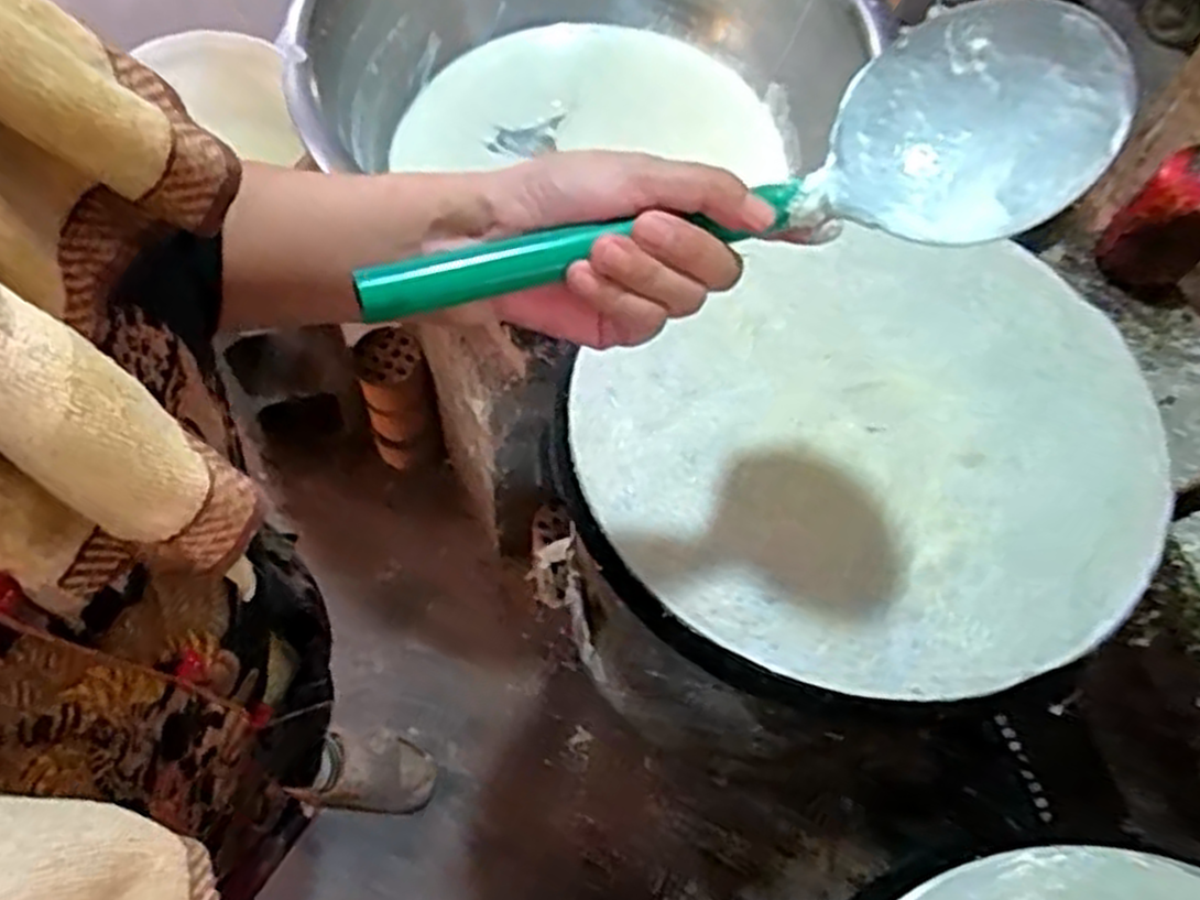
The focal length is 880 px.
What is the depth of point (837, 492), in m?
0.577
